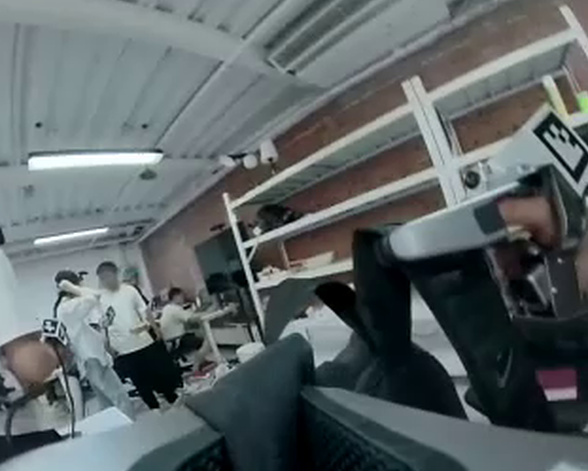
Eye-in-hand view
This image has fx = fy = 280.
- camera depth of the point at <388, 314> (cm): 19
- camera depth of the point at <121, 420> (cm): 114
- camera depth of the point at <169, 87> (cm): 226
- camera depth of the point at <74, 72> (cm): 162
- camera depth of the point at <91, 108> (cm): 208
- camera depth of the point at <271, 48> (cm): 217
